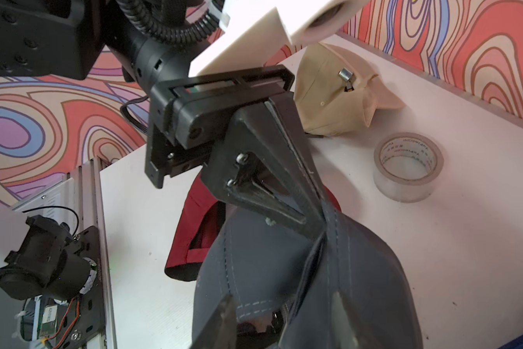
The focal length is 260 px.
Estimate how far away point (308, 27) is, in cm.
10.7
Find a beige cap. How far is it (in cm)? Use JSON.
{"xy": [336, 111], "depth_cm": 44.2}
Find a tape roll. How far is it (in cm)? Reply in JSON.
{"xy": [409, 161], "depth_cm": 45.5}
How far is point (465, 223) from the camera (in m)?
0.376
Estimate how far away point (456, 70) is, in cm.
53.5
